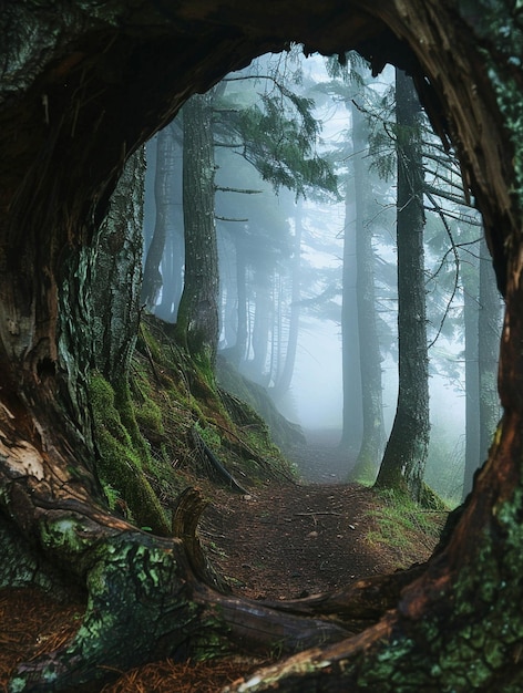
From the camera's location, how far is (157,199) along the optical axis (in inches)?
808

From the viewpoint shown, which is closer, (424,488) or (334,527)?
(334,527)

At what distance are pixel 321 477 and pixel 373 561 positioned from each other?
11.7 metres

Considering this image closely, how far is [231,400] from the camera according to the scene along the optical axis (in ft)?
32.3

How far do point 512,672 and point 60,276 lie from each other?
2800 mm

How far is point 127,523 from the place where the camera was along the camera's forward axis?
7.72ft

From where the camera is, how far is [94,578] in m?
2.09

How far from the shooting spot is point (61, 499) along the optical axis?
241 cm

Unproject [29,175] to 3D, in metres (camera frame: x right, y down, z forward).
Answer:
(-1.20, -0.88, 2.62)

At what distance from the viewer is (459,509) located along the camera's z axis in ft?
7.03

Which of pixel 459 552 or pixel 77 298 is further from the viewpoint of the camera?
pixel 77 298

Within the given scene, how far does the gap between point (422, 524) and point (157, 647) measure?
5.52 meters

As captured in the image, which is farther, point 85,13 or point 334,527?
point 334,527

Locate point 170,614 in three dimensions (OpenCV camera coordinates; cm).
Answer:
(-36, 106, 201)

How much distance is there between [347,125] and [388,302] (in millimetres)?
15545

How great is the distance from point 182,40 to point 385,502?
19.7 feet

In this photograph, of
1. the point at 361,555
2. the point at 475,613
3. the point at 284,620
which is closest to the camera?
the point at 475,613

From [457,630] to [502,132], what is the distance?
151 cm

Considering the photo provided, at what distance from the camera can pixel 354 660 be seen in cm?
158

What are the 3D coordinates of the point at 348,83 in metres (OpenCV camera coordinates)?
(3.68, -11.13, 21.53)

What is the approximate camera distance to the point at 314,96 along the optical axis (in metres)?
35.7

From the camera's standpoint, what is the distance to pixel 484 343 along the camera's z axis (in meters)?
13.7

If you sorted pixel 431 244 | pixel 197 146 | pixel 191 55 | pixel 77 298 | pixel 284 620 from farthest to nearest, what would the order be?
pixel 431 244, pixel 197 146, pixel 77 298, pixel 191 55, pixel 284 620
